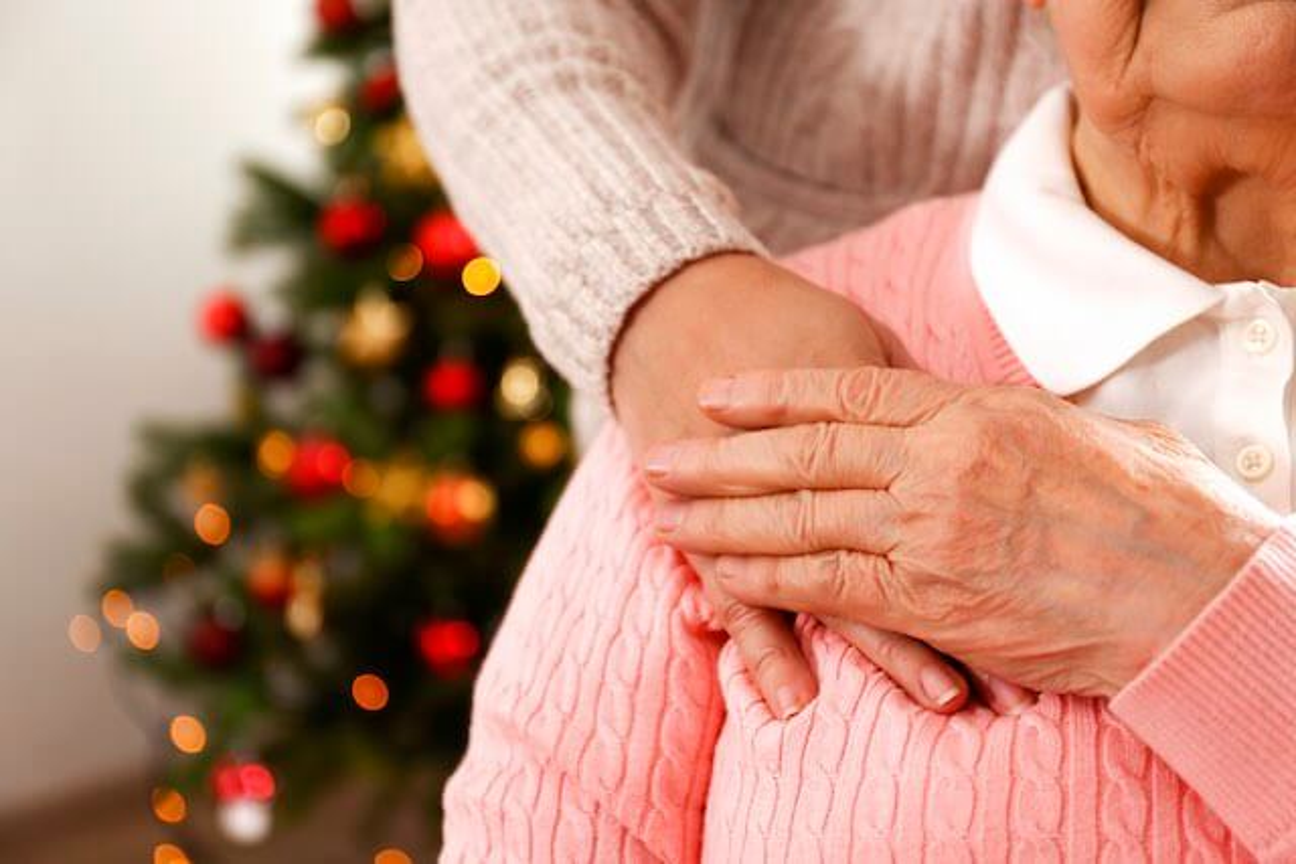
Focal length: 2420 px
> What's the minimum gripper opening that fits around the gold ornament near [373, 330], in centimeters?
5.4
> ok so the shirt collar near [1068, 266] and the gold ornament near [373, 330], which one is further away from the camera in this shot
gold ornament
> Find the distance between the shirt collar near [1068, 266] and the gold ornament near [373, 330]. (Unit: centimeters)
92.0
